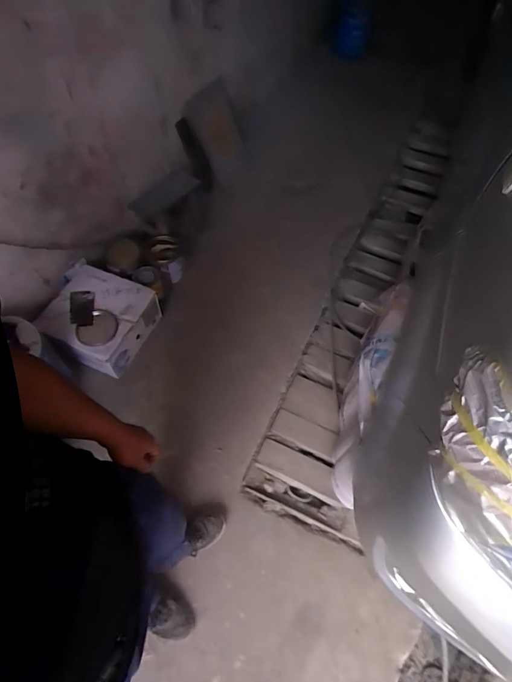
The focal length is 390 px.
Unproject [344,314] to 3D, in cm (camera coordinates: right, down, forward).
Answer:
(39.7, -12.1, 174.3)

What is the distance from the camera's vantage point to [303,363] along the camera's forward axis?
1.612m

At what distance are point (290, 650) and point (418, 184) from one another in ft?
7.394

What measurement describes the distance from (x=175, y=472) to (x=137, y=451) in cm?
73.8

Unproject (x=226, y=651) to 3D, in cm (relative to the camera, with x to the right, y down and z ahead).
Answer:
(-8.4, 89.6, 111.9)

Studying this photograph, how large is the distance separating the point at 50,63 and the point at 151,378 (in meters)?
1.023

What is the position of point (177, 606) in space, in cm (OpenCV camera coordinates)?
(-22.4, 76.1, 111.3)

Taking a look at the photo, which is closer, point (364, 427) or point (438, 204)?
point (364, 427)

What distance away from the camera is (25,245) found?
1251mm

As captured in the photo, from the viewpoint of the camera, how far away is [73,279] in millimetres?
1531

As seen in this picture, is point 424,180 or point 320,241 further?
point 424,180

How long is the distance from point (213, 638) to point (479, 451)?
1.067 metres

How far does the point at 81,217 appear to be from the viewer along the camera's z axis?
1.456 metres

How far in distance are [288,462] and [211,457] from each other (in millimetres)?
274

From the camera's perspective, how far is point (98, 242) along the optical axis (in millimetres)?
1552

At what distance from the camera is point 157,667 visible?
3.568ft

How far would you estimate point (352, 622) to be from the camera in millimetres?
1171

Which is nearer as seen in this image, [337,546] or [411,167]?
[337,546]

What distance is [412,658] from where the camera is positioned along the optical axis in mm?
1285

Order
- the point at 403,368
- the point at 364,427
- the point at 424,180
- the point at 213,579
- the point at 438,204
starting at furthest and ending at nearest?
the point at 424,180
the point at 438,204
the point at 213,579
the point at 364,427
the point at 403,368

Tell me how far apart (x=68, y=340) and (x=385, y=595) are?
136.3 cm

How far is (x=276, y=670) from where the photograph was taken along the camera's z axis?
1.108 meters

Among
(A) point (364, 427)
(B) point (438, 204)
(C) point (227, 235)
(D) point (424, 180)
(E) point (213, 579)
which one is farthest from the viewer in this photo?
(D) point (424, 180)
